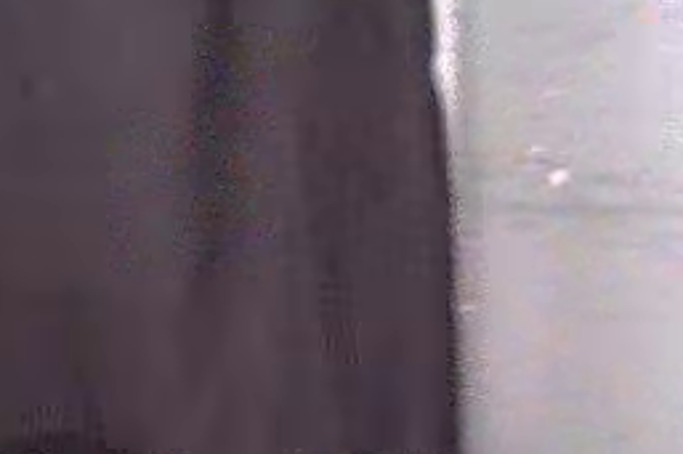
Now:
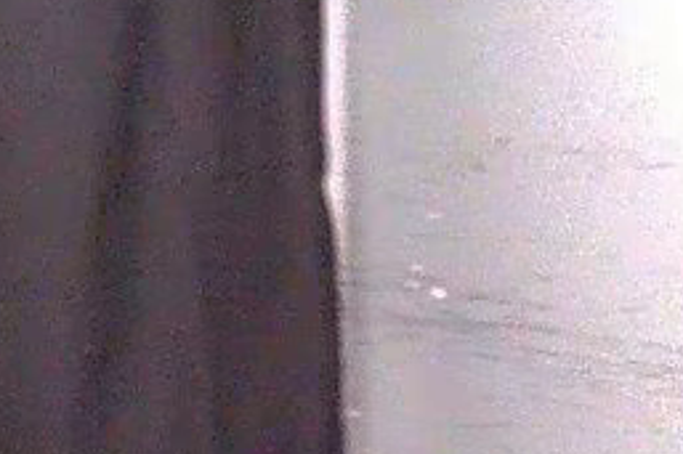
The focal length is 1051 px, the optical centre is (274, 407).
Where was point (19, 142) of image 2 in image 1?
[113, 36]
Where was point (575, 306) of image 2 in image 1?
out of view
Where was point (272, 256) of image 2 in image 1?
[380, 143]
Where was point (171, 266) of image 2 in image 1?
[275, 159]
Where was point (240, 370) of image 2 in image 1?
[350, 265]
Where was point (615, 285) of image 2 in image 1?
out of view
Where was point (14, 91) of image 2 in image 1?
out of view
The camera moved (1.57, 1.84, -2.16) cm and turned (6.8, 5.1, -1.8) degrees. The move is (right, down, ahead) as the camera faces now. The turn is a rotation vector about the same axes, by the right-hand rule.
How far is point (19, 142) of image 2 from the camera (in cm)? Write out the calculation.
Match in image 1: (113, 36)
Lens distortion: small
Corrected for the turn = (113, 36) rotated by (-6.8, -5.1, 1.8) degrees = (33, 160)
Parallax in y = 160 - 142 = 18 px
Pixels from centre = 160 - 407 = -247 px
Depth = (focal length * move down - pixels from centre * move ahead) / parallax = (1051 * 1.84 - (-247) * (-2.16)) / 18 = (1933.84 - 533.52) / 18 = 1400.32 / 18 = 77.8 cm
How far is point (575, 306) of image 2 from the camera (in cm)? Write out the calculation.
Match in image 1: out of view, so can't triangulate
Depth by eye: about 74.5 cm
